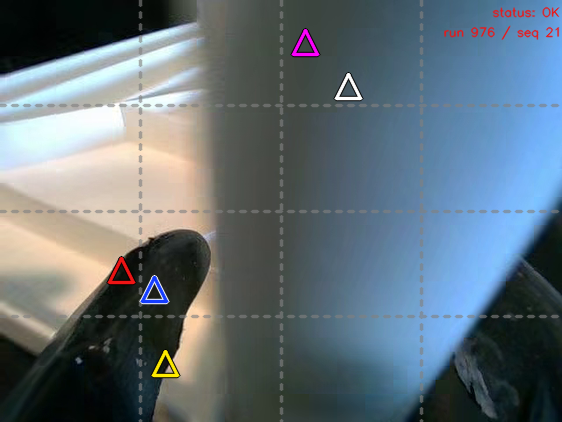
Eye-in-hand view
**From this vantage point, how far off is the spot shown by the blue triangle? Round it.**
Approx. 3 inches

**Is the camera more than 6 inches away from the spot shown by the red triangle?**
No

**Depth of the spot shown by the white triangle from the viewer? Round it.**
Approx. 3 inches

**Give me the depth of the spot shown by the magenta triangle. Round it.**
Approx. 3 inches

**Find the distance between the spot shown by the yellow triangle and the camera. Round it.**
Approx. 3 inches

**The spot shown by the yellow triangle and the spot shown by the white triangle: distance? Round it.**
Approx. 3 inches

